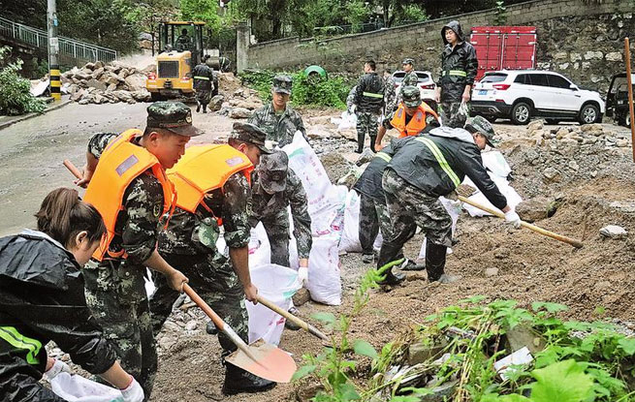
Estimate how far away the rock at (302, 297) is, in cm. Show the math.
Opposite edges: (292, 301), (309, 292)
True size: about 14.6 cm
Apparent size = sqrt((309 - 292)^2 + (301 - 292)^2) = 19 px
Focal length: about 670 px
Distance = focal length * true size / apparent size = 670 * 14.6 / 19 = 514.8 cm
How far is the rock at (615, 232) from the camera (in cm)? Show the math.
Opposite edges: (599, 231), (627, 231)
True size: about 21.3 cm
Apparent size = 627 - 599 = 28 px
Distance = focal length * true size / apparent size = 670 * 21.3 / 28 = 509.7 cm
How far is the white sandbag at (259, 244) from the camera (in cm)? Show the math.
Opposite edges: (259, 222), (259, 265)
True size: about 32.4 cm
Apparent size = 265 - 222 = 43 px
Distance = focal length * true size / apparent size = 670 * 32.4 / 43 = 504.8 cm
